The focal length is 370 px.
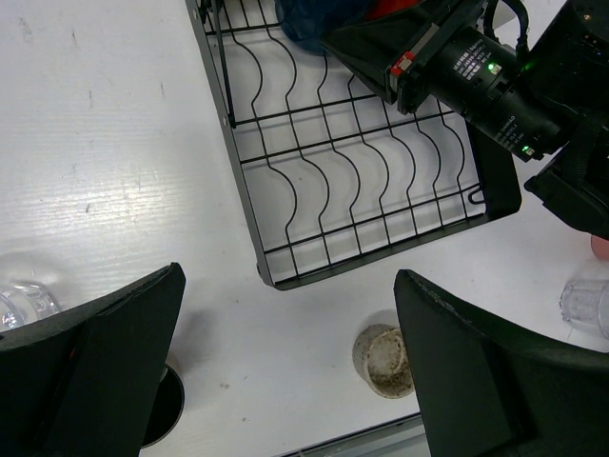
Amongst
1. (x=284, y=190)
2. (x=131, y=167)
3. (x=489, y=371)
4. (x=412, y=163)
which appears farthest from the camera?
(x=412, y=163)

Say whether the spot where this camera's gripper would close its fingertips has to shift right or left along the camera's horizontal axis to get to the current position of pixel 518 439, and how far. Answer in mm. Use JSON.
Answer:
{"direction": "right", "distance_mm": 44}

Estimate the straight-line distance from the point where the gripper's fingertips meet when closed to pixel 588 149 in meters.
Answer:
0.231

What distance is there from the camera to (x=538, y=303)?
1.588 feet

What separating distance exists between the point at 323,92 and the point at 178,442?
385mm

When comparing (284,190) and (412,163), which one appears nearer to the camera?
(284,190)

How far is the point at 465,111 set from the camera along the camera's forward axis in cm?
29.8

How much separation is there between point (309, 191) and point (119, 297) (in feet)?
1.002

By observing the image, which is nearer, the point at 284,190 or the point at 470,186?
the point at 284,190

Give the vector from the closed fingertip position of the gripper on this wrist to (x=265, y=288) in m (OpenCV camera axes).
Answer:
(-0.033, 0.042, 0.235)

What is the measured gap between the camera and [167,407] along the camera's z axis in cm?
28.3

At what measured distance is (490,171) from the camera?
16.58 inches

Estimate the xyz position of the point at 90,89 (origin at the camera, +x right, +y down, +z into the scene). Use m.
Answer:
(-0.199, -0.133, 0.345)

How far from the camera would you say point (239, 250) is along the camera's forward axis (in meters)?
0.378

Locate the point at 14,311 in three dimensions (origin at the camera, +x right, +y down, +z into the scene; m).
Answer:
(-0.251, 0.070, 0.321)

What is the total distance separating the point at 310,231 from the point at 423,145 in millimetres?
167

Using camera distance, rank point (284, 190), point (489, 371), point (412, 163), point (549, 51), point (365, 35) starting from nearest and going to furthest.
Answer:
point (489, 371) → point (549, 51) → point (365, 35) → point (284, 190) → point (412, 163)

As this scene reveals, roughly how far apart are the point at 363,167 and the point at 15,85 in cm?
33.9

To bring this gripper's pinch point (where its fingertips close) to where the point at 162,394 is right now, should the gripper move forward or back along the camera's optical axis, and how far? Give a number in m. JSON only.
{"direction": "forward", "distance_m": 0.137}

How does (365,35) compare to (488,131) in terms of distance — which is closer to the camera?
(488,131)

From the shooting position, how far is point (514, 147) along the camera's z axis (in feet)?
0.944

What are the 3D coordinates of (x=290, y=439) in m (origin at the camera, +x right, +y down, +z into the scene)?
(-0.013, 0.217, 0.385)

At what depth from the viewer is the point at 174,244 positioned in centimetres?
36.1

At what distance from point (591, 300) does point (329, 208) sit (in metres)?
0.359

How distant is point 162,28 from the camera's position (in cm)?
36.5

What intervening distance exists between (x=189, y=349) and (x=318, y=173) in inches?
8.74

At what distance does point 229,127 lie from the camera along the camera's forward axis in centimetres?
35.5
